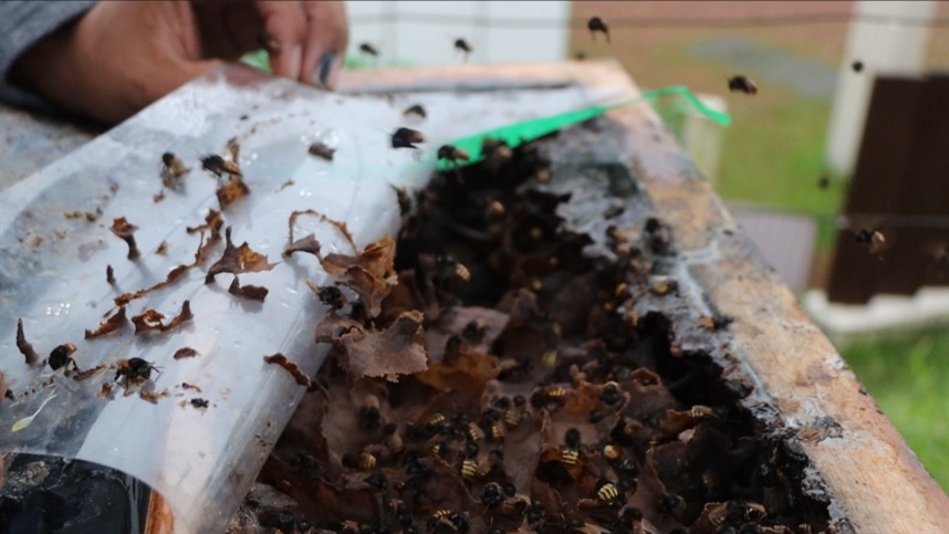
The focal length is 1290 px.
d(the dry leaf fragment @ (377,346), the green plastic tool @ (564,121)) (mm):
214
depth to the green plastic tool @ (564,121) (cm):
62
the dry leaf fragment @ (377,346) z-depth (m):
0.45
